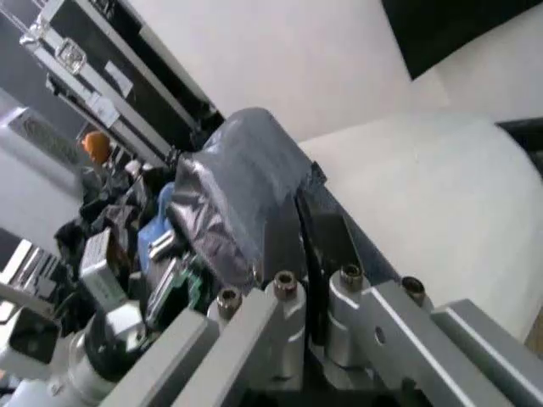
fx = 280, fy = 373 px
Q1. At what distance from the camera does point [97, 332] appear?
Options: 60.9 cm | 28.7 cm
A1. 28.7 cm

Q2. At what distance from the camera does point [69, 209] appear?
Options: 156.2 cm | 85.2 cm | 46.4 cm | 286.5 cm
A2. 156.2 cm

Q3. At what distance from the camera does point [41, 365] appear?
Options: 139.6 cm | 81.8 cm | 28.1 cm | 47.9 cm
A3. 28.1 cm

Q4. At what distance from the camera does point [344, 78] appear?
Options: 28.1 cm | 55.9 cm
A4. 55.9 cm

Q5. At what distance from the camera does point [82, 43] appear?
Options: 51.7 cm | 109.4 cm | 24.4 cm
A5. 109.4 cm

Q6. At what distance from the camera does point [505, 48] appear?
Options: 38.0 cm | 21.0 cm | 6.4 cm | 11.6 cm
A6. 38.0 cm

